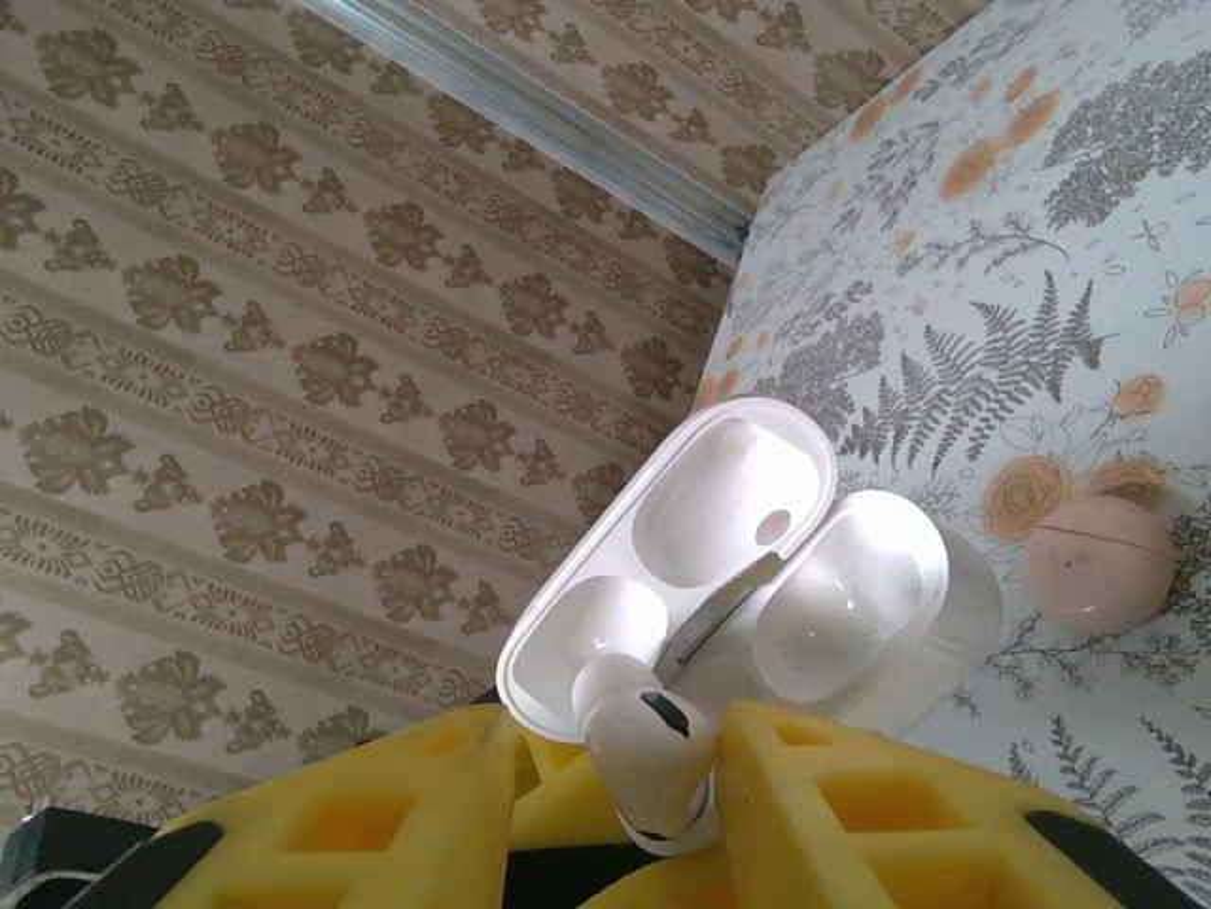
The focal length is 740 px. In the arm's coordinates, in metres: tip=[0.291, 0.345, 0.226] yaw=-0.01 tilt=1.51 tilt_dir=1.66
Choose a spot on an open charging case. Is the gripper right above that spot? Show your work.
Open charging case: at (729, 550)
Where the gripper would land: (620, 735)
Error right in the image ~ 0.022 m
Error up in the image ~ 0.016 m
Image right, in the arm's axes = (cos(yaw), sin(yaw)) = (cos(-0.01), sin(-0.01)) = (1.000, -0.010)
Image up, in the arm's axes = (-sin(yaw), cos(yaw)) = (0.010, 1.000)
Move = error right * image right + error up * image up = 0.022 * (1.000, -0.010) + 0.016 * (0.010, 1.000) = (0.022, 0.016) m
Target = tip + move = (0.291, 0.345) + (0.022, 0.016) = (0.313, 0.361) m
Length of the move = sqrt(0.022**2 + 0.016**2) = 0.027 m
Lined up (within 0.02 m)? 0.027 >= 0.02, so no
